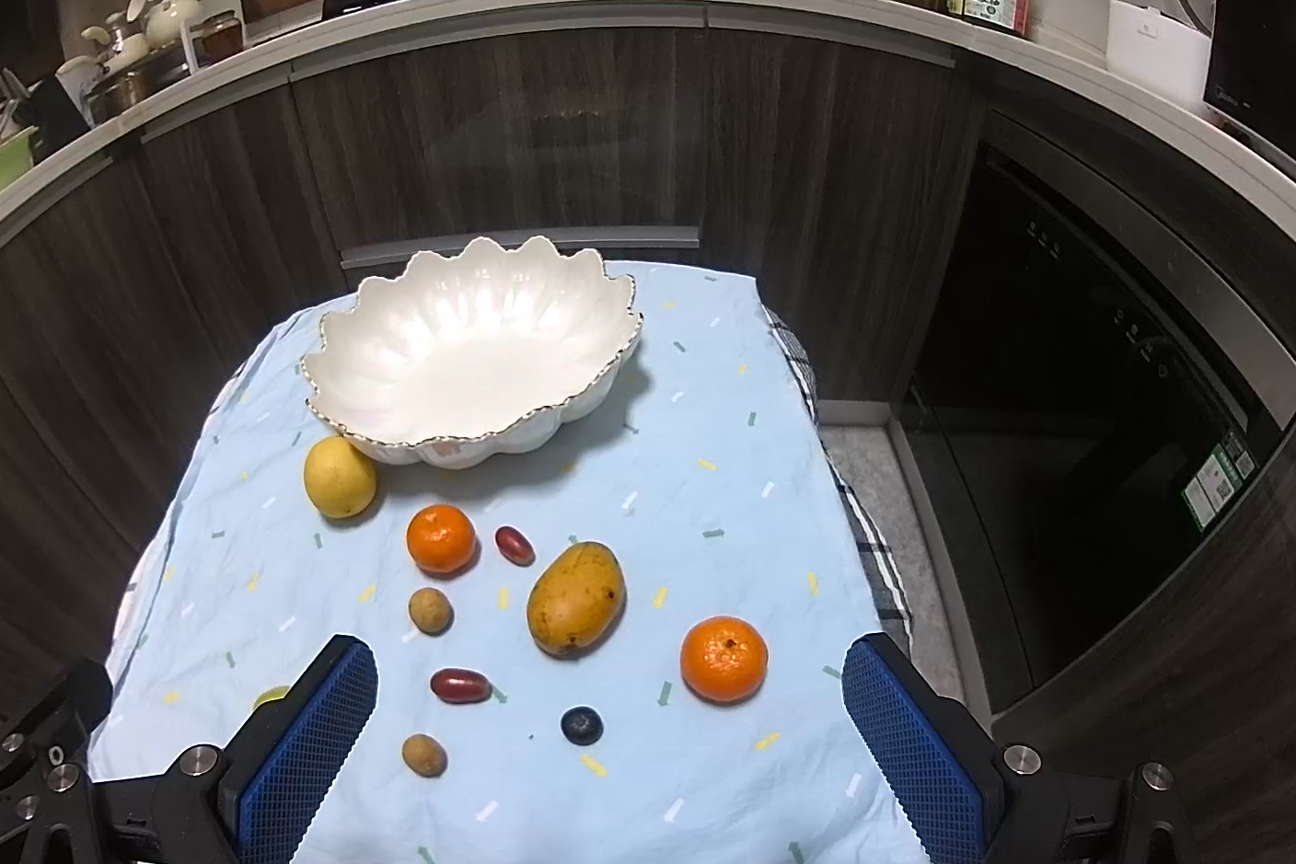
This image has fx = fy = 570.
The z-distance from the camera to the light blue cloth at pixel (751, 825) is 23.9 cm.
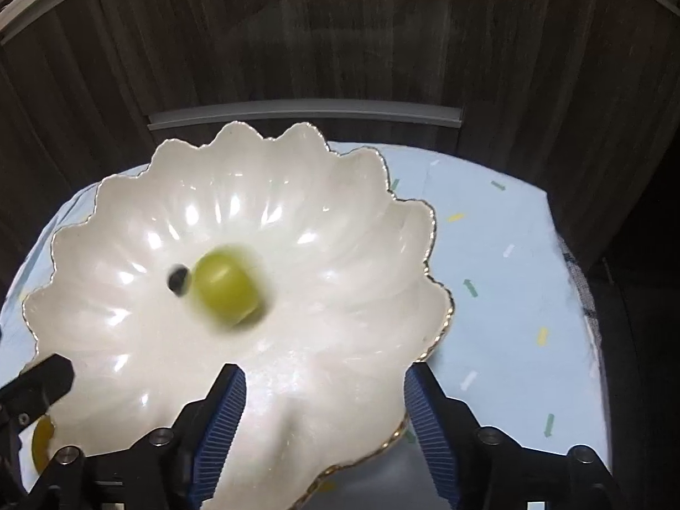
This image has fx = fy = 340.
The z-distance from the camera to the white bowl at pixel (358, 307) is 22.0 cm.
